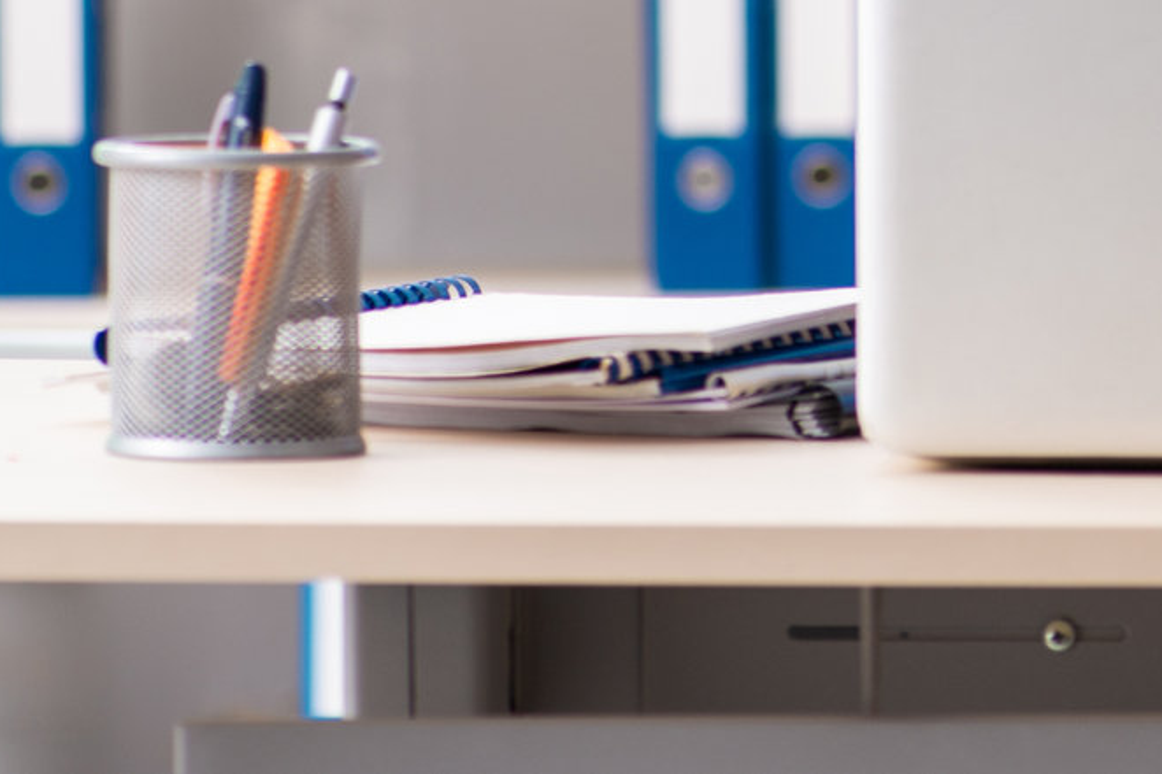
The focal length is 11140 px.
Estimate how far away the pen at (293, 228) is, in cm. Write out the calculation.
Opposite edges: (342, 68), (226, 431)
Real span across the line of sight ≈ 16.7 cm
Span in pixels = √((342 − 226)² + (431 − 68)²) = 381 px
Distance = focal length × real span ÷ span in pixels = 11140 × 16.7 ÷ 381 = 488.3 cm
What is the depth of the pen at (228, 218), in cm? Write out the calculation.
Opposite edges: (246, 65), (202, 420)
Real span across the line of sight ≈ 15.6 cm
Span in pixels = √((246 − 202)² + (420 − 65)²) = 358 px
Distance = focal length × real span ÷ span in pixels = 11140 × 15.6 ÷ 358 = 485.4 cm
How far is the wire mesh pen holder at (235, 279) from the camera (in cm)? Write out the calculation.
Opposite edges: (200, 135), (200, 459)
Real span across the line of sight ≈ 14.1 cm
Span in pixels = 459 − 135 = 324 px
Distance = focal length × real span ÷ span in pixels = 11140 × 14.1 ÷ 324 = 484.8 cm
